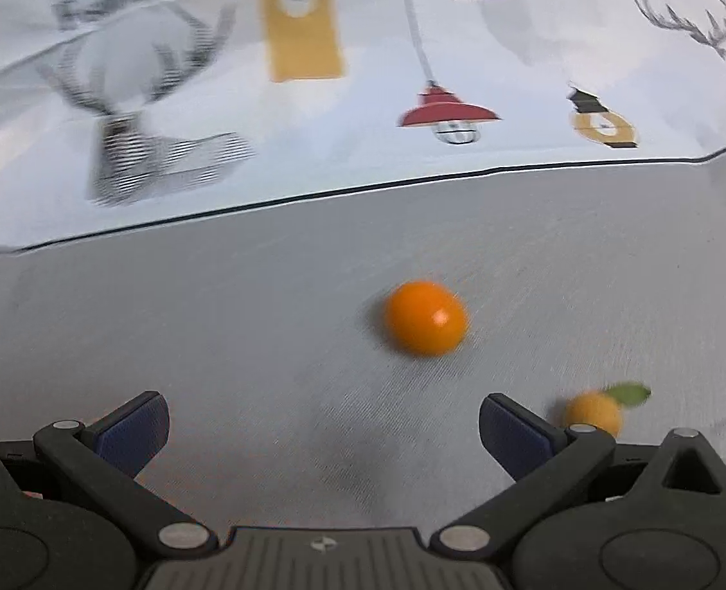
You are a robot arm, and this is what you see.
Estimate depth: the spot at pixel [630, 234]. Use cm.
Approximately 28.7 cm.
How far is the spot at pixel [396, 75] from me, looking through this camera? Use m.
Approximately 0.367 m.
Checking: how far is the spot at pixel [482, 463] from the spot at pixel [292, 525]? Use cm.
Approximately 9.3 cm.
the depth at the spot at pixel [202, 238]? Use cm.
Approximately 28.5 cm.
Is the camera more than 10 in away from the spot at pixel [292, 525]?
No.
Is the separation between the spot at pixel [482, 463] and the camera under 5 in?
No.
